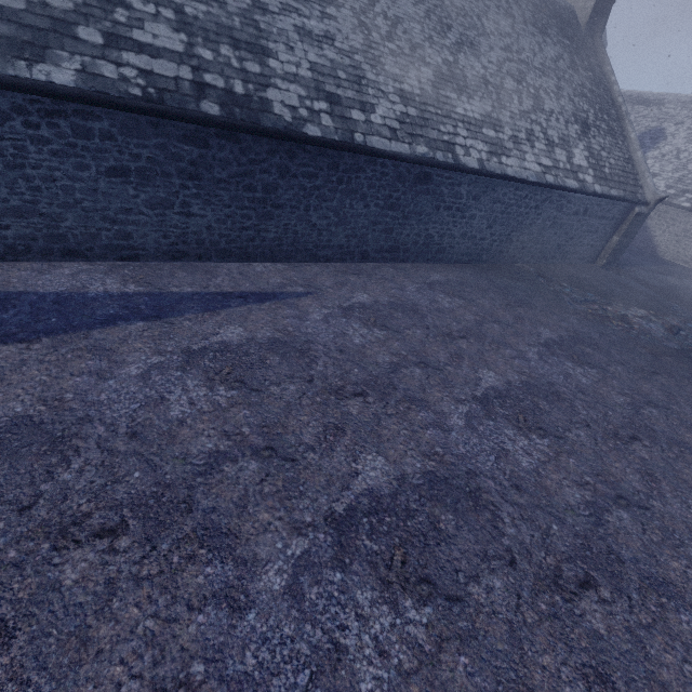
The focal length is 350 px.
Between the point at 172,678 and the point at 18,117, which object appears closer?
the point at 172,678

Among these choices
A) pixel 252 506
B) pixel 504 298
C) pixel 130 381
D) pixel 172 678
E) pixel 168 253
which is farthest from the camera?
pixel 504 298

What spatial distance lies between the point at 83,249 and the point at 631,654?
972 cm

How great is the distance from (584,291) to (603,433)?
327 inches

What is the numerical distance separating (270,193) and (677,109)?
32.4m

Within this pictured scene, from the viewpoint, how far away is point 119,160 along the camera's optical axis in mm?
6215

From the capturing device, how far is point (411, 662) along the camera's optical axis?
2.78 meters

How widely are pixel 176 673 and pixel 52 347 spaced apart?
435 cm

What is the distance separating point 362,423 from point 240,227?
5510mm

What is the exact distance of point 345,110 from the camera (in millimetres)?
7852

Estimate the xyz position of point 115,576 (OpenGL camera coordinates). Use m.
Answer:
(-1.89, -1.89, -2.84)

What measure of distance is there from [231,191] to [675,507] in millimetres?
9197

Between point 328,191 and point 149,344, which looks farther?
point 328,191

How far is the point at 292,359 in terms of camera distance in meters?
5.66

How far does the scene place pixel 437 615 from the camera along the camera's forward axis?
3.08 meters

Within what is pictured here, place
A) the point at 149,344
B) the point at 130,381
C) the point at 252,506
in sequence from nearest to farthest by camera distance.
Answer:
the point at 252,506, the point at 130,381, the point at 149,344

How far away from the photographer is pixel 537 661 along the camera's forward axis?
296cm

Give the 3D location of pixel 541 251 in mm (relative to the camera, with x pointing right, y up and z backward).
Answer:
(7690, 3728, -13633)

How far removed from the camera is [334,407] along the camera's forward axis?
16.3ft

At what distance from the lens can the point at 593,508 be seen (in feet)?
14.5

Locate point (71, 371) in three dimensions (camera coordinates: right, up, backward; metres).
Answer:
(-3.58, -0.33, -4.52)

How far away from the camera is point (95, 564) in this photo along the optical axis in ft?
9.45

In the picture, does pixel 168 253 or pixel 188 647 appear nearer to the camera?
pixel 188 647
